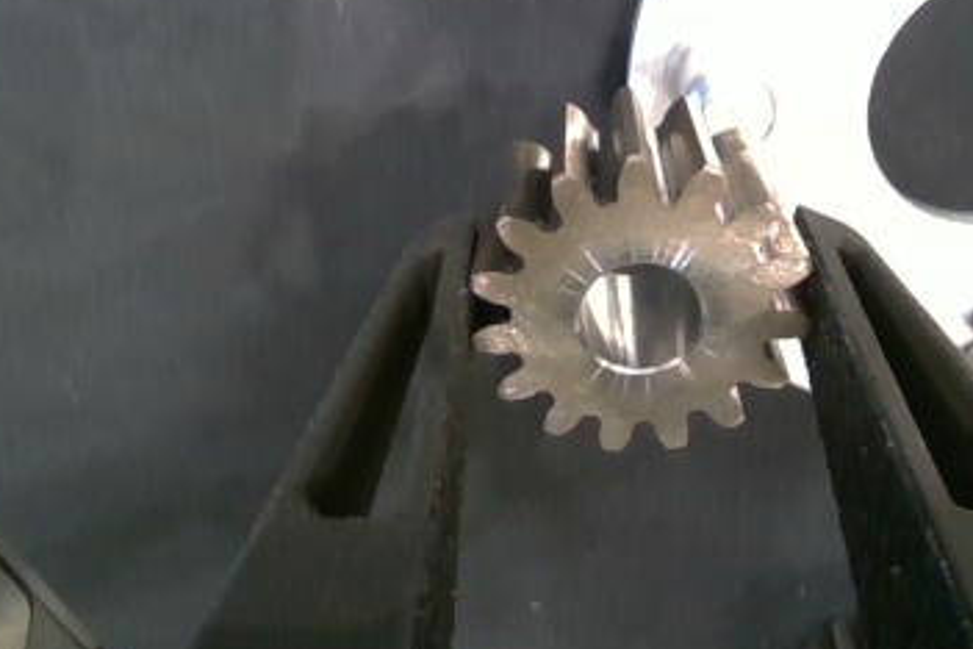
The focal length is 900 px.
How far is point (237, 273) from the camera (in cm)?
19.2
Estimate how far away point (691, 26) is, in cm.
15.9
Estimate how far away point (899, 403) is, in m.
0.087
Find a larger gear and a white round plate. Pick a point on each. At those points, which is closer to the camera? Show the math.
Larger gear: at (636, 323), depth ≈ 11.2 cm
White round plate: at (813, 31), depth ≈ 16.0 cm
Depths: 11.2 < 16.0
Closer: larger gear
